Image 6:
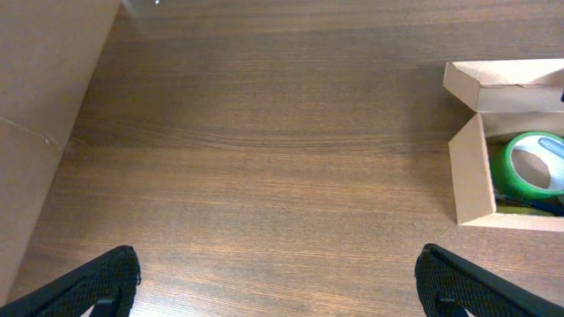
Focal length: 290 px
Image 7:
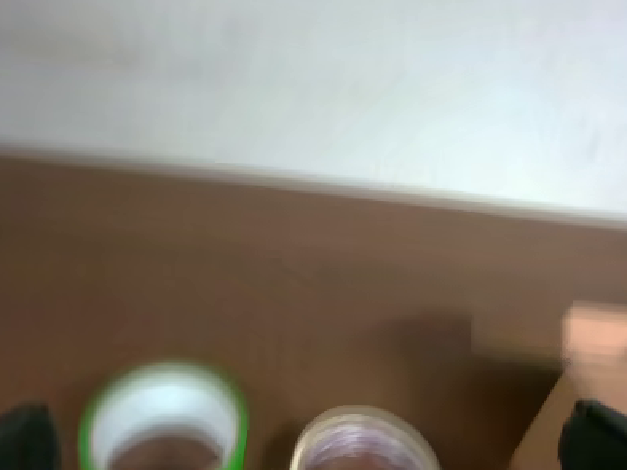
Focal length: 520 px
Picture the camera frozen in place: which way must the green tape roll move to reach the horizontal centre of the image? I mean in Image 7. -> right
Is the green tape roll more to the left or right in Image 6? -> right
